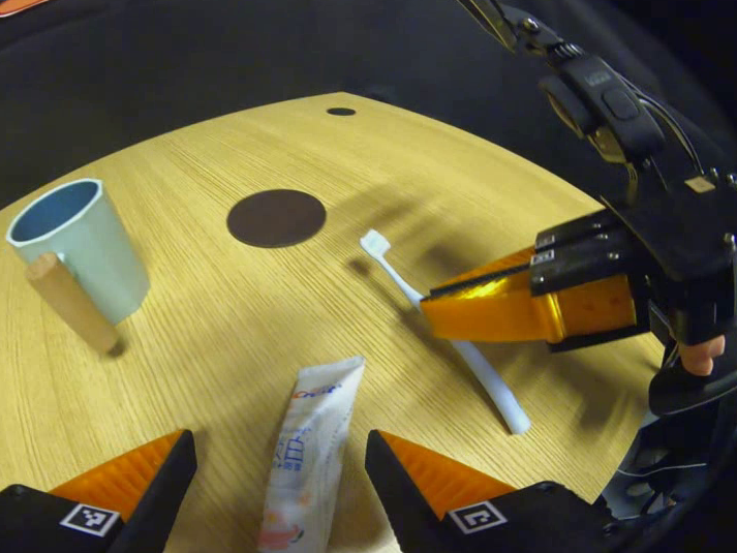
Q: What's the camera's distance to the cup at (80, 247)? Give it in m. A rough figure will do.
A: 0.13 metres
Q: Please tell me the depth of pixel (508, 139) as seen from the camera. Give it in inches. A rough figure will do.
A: 25 inches
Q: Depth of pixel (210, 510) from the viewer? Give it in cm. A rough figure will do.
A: 11 centimetres
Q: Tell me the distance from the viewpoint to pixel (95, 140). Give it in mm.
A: 338 millimetres
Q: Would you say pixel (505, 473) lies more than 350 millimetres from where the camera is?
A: No
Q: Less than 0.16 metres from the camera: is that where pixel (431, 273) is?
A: No
